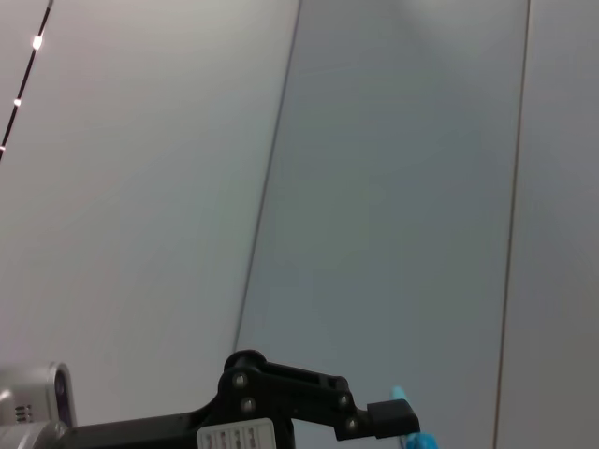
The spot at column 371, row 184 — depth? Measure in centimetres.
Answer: 70.5 cm.
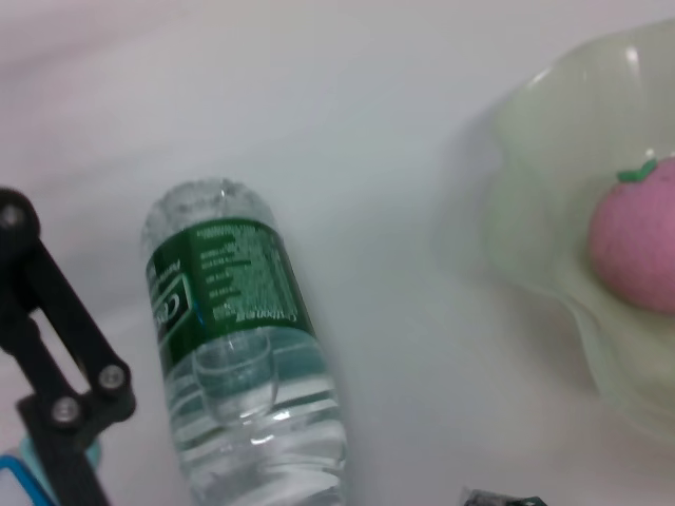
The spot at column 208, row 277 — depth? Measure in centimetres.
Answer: 23.4 cm.
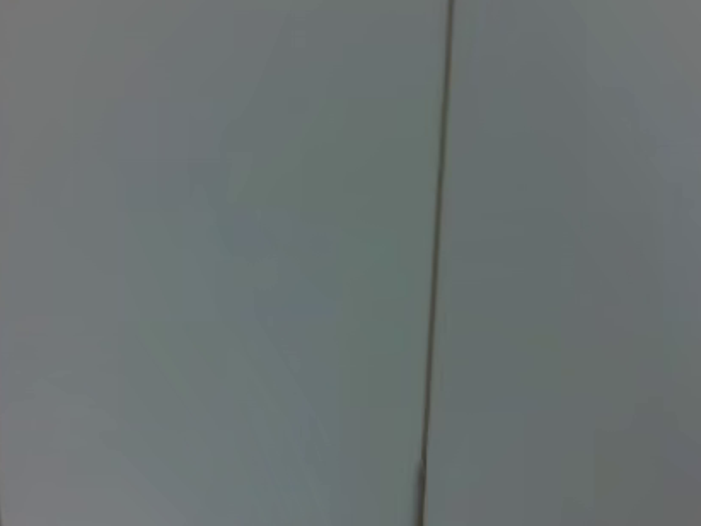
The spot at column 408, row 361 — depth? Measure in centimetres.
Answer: 44.8 cm.
